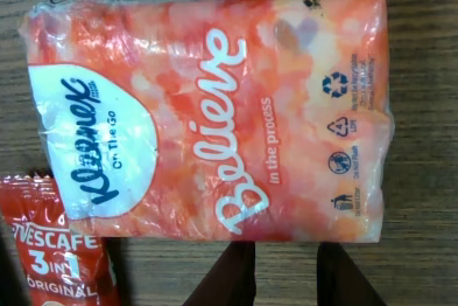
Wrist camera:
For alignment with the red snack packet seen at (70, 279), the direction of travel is left.
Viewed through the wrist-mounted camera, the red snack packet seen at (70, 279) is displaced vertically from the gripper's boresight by 2.4 cm down.
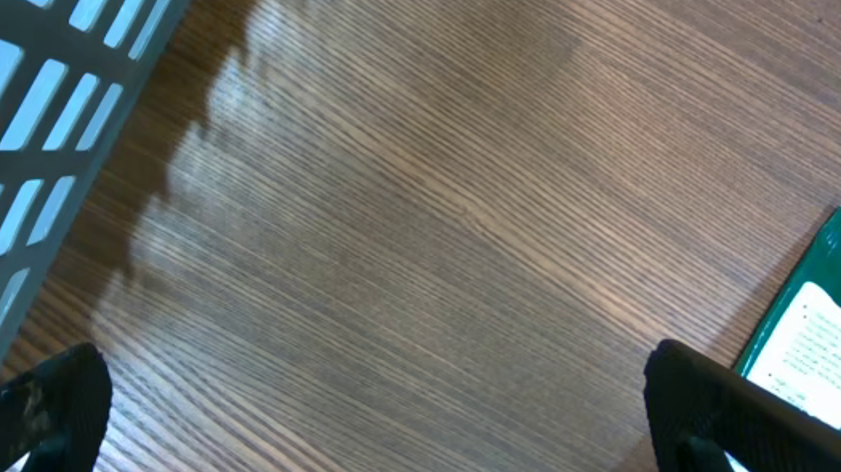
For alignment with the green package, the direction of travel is right.
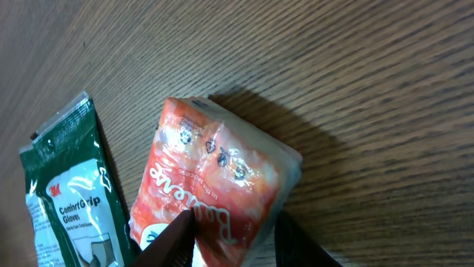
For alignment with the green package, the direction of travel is left.
